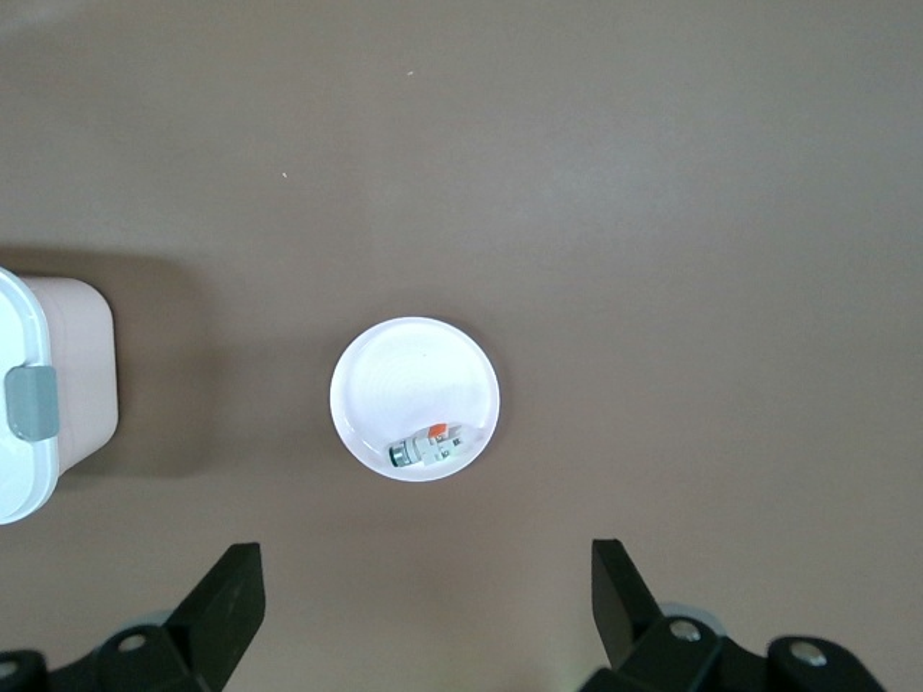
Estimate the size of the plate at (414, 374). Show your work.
True size ≈ 18.4 cm
Edge pixels: (330, 399), (498, 399)
Size in the image = 498 - 330 = 168 px
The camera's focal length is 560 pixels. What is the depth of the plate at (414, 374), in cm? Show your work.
Depth = focal length · true size / size in the image = 560 · 18.4 / 168 = 61.3 cm
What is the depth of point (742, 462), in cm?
62.7
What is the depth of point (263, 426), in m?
0.637
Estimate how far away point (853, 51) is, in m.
0.550
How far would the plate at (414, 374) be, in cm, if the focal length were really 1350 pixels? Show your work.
Depth = focal length · true size / size in the image = 1350 · 18.4 / 168 = 147.9 cm
